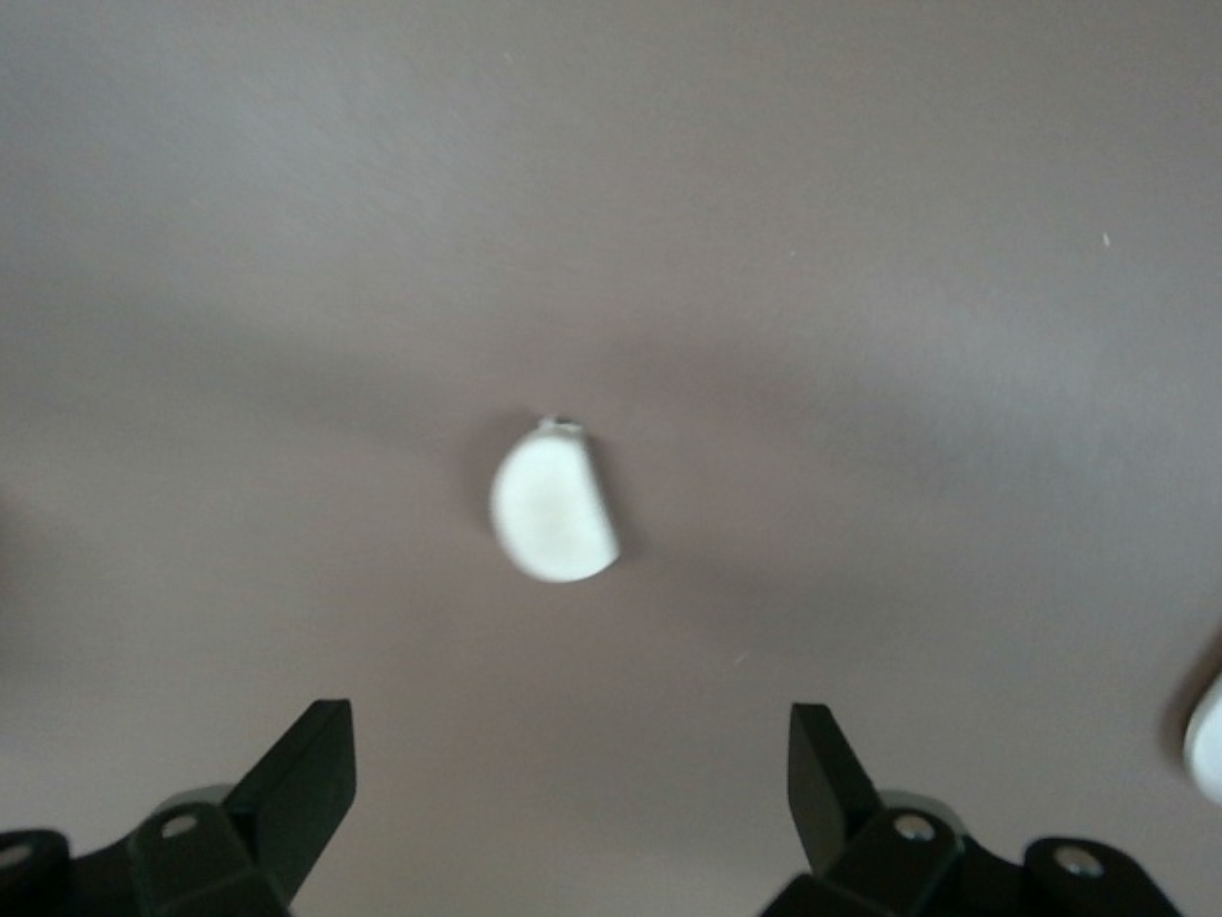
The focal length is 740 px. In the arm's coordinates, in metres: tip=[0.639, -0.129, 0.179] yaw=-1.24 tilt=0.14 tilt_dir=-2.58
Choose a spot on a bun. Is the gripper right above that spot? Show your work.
Bun: pixel (554, 509)
Going straight down, the gripper lands at: (580, 532)
Error right in the image ≈ -0.010 m
Error up in the image ≈ 0.011 m
Image right, in the arm's axes = (cos(yaw), sin(yaw)) = (cos(-1.24), sin(-1.24)) = (0.325, -0.946)
Image up, in the arm's axes = (-sin(yaw), cos(yaw)) = (0.946, 0.325)
Move = error right × image right + error up × image up = -0.010 × (0.325, -0.946) + 0.011 × (0.946, 0.325) = (0.007, 0.013) m
Target = tip + move = (0.639, -0.129) + (0.007, 0.013) = (0.646, -0.116) m
Distance to move = √(0.007² + 0.013²) = 0.015 m
Lined up (within 0.02 m)? 0.015 < 0.02, so yes
